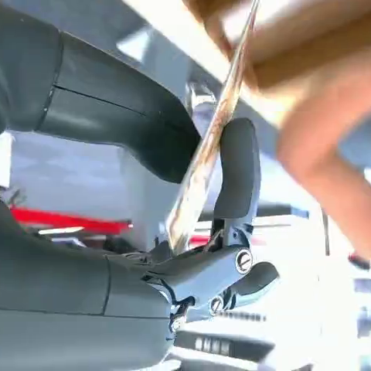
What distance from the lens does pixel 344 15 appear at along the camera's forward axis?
0.181 metres

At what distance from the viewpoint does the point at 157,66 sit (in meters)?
1.422

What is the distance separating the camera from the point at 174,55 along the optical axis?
148.1cm

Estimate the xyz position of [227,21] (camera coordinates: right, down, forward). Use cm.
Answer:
(2.6, -9.9, 20.0)

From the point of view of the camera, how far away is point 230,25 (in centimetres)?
20.3

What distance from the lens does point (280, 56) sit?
8.16 inches

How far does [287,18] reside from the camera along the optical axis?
18.9 cm

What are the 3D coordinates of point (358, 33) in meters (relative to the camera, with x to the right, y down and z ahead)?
(0.096, -0.084, 0.178)

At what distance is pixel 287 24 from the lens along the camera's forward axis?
192mm

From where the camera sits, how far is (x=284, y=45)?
204 millimetres

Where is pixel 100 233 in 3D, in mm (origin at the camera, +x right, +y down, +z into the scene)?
(-329, 187, 1333)

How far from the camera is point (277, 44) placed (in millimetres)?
205
